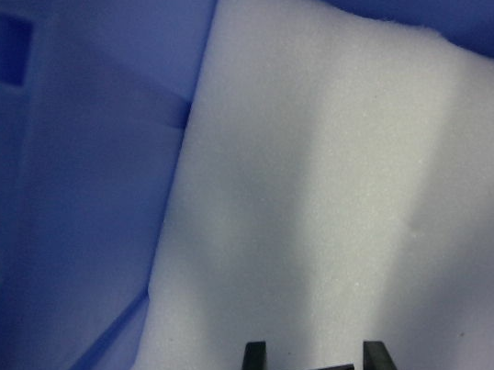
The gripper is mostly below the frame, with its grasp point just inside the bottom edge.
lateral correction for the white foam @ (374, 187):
Right.
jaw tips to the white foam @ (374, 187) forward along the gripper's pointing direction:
2.8 cm.
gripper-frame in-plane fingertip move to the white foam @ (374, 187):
2.6 cm right and 6.7 cm up.
